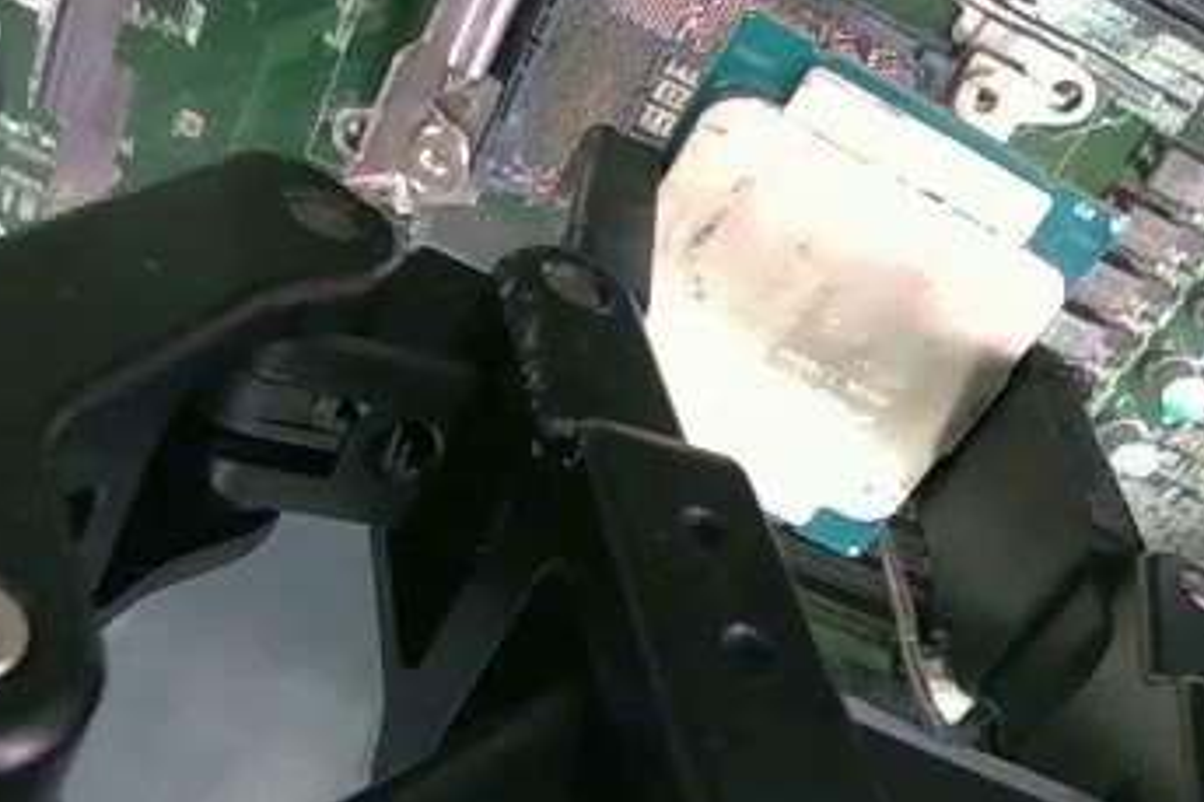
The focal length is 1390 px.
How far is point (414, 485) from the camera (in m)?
0.11
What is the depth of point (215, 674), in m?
0.22
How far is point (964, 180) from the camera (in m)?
0.14
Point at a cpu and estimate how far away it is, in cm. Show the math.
Position in the image: (841, 292)
Opposite edges: (659, 189), (992, 396)
Apparent size = sqrt((992 - 659)^2 + (396 - 189)^2) = 392 px
True size ≈ 4.4 cm
Distance from the camera = focal length * true size / apparent size = 1390 * 4.4 / 392 = 15.6 cm
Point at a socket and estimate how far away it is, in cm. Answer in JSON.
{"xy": [631, 22], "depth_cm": 20.4}
